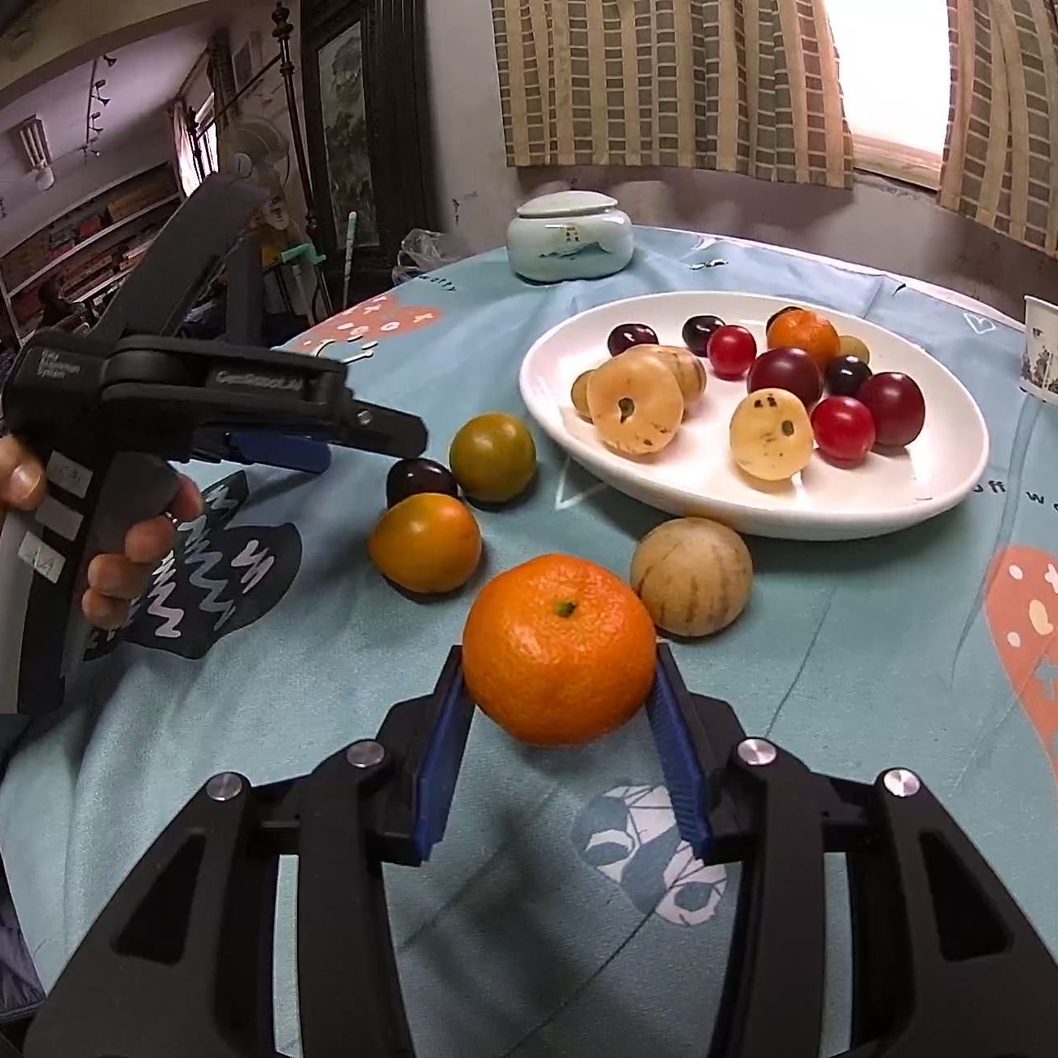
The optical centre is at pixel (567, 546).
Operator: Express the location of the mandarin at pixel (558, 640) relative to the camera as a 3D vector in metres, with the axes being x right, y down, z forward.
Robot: (-0.001, 0.022, 0.101)
